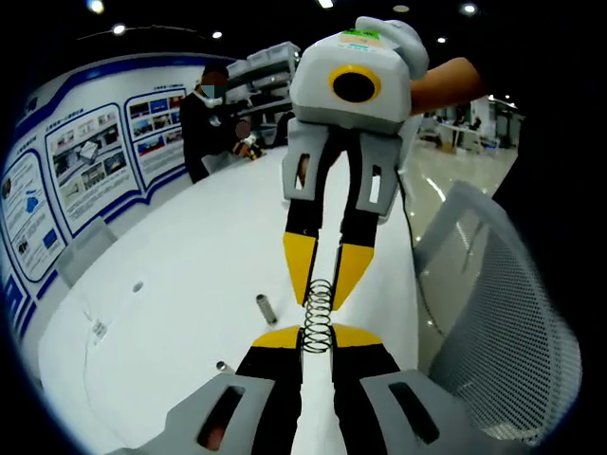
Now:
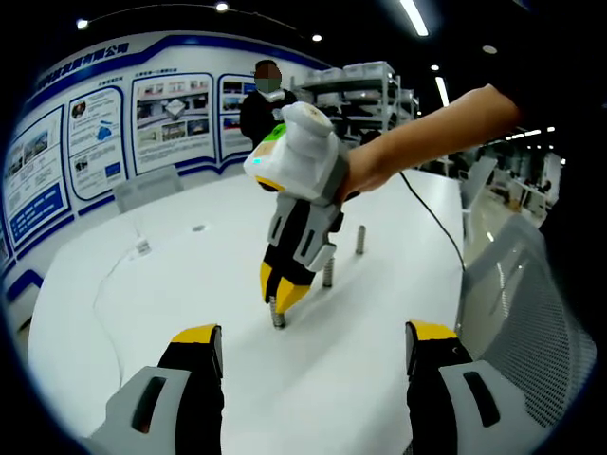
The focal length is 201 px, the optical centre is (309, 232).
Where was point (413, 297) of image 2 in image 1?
[366, 303]
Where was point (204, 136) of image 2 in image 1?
[123, 170]
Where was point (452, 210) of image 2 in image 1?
hidden
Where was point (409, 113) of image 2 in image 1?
hidden
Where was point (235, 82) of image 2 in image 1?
[141, 104]
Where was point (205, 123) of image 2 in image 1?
[120, 157]
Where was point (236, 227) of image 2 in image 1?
[170, 274]
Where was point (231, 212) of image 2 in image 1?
[163, 255]
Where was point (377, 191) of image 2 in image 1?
hidden
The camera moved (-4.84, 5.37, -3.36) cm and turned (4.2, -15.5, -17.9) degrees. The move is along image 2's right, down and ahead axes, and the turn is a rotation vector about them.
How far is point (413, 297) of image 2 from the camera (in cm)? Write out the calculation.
Match in image 1: (366, 303)
Lens distortion: too large to triangulate
Depth ≈ 27.1 cm
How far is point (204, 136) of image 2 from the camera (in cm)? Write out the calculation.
Match in image 1: (123, 170)
Lens distortion: too large to triangulate
Depth ≈ 181.5 cm
